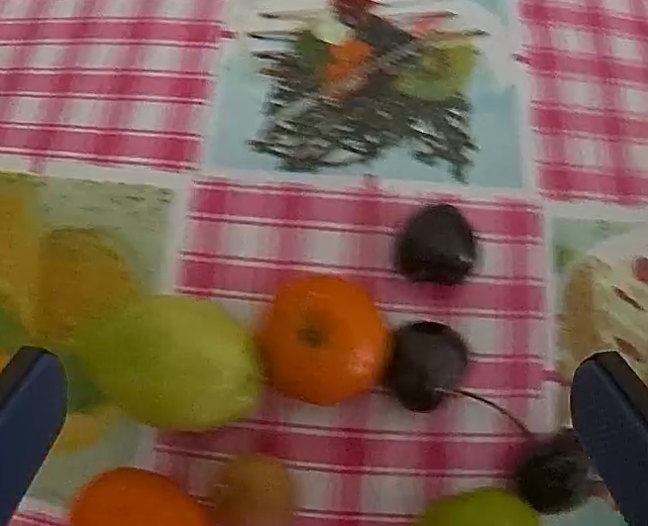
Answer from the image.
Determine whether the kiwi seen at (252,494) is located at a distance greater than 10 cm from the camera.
yes
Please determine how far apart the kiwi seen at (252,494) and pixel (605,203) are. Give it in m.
My estimate is 0.15 m.
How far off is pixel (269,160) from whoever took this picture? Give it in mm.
Around 207 mm.
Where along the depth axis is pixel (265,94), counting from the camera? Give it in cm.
The camera is 22 cm from pixel (265,94).
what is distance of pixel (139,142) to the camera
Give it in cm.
Maybe 21 cm.
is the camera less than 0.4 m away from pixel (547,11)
yes
